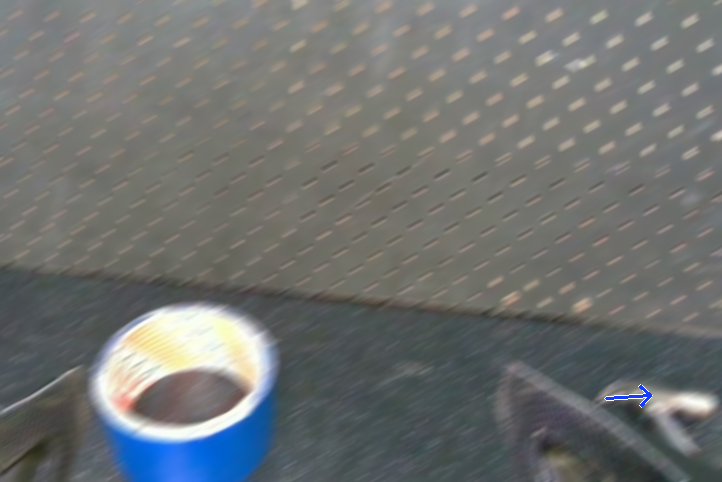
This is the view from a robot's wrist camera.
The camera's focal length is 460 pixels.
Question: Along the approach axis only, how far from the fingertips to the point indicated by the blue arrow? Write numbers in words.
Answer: Twelve centimetres.

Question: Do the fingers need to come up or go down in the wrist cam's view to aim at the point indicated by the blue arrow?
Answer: Down.

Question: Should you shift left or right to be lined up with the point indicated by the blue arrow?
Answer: Right.

